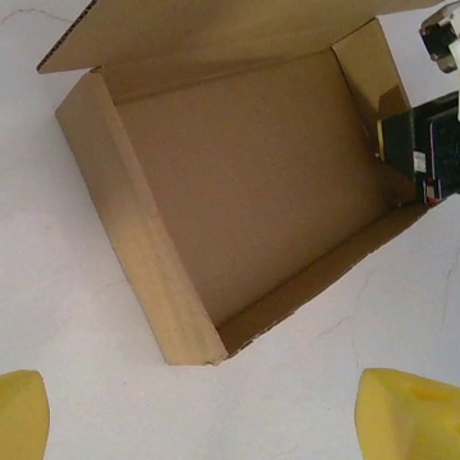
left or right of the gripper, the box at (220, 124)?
right
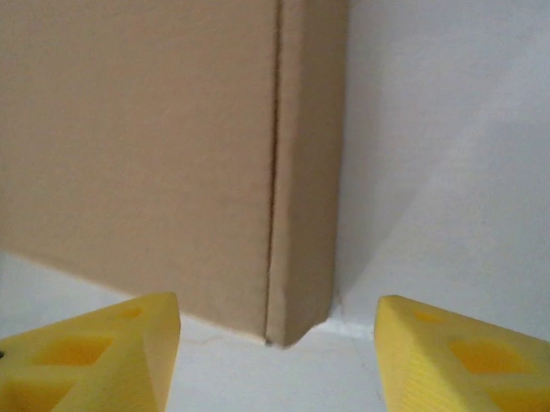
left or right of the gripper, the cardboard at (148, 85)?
left
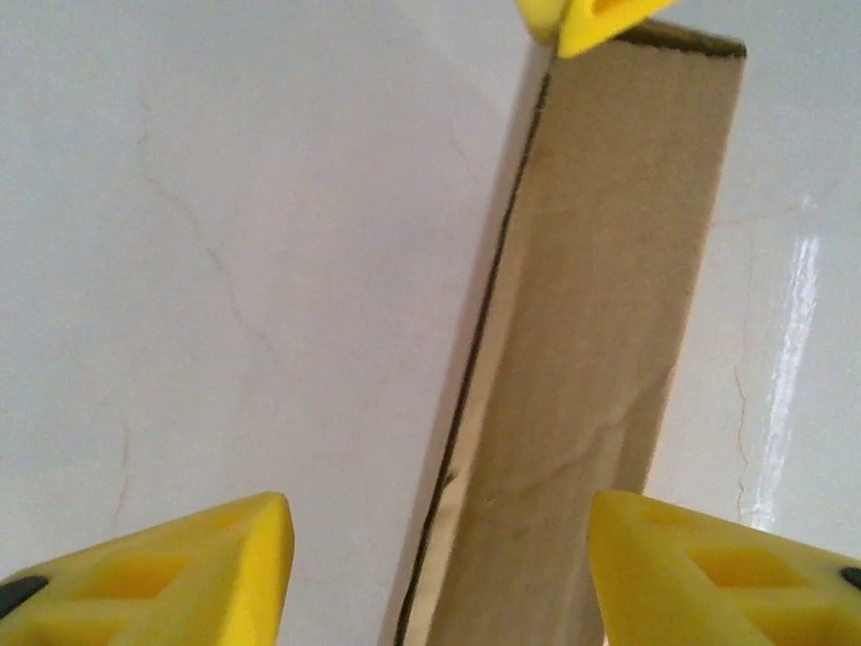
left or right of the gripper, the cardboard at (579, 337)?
right
